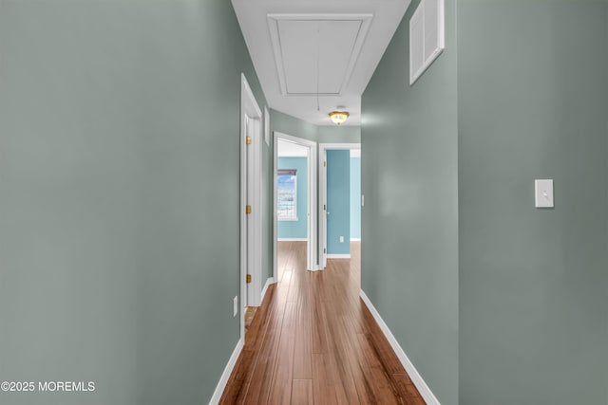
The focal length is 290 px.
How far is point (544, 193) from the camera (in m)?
1.42
